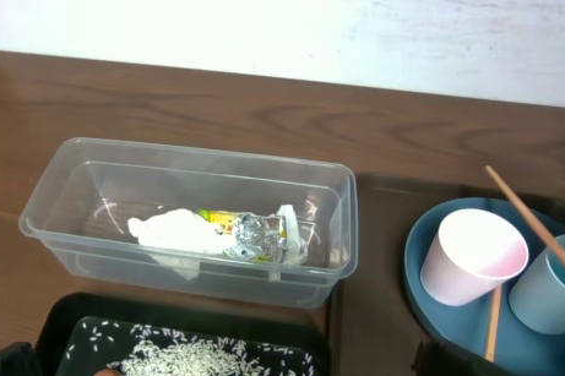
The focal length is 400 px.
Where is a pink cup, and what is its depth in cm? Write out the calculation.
Location: (477, 255)
Opposite edges: (446, 215), (490, 289)
Span in pixels = sqrt((490 - 446)**2 + (289 - 215)**2) = 86 px
Physical span ~ 7.5 cm
Depth = focal length * physical span / span in pixels = 400 * 7.5 / 86 = 34.9 cm
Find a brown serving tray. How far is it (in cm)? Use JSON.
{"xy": [376, 332], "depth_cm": 40.3}
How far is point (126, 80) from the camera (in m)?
0.67
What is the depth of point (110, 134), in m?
0.59
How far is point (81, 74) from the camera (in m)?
0.68
